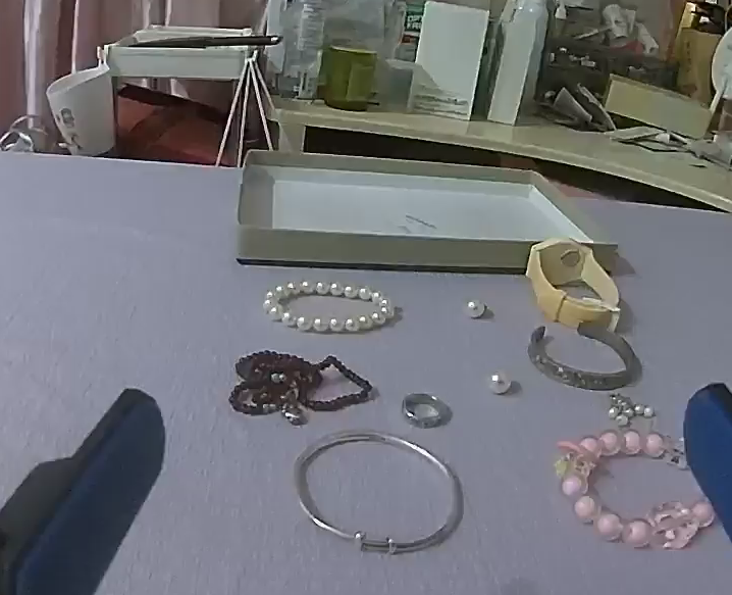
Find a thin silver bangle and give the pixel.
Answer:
(377,490)

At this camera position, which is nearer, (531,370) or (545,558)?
(545,558)

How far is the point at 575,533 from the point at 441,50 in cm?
87.5

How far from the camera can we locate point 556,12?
112.3cm

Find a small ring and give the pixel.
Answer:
[426,408]

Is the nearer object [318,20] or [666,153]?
[318,20]

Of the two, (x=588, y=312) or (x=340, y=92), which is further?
(x=340, y=92)

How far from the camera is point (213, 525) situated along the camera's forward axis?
0.23 meters

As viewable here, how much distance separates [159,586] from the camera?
0.20 meters

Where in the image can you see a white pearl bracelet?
(331, 306)

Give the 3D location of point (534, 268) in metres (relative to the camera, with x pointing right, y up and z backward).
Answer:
(0.119, 0.019, -0.432)

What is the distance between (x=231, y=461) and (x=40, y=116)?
109.3 centimetres

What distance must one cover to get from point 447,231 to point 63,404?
1.140 ft

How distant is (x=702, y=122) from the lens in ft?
3.54

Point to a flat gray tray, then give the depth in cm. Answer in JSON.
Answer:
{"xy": [329, 250], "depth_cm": 43.7}

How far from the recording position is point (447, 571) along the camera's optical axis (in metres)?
0.23

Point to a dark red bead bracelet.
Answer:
[296, 380]

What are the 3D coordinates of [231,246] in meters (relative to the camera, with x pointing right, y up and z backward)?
(-0.099, 0.036, -0.456)

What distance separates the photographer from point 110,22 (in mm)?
1089

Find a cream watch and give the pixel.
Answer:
(571, 281)

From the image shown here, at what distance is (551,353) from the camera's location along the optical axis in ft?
1.23

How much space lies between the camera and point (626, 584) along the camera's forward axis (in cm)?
22.0

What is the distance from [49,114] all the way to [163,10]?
0.30 metres
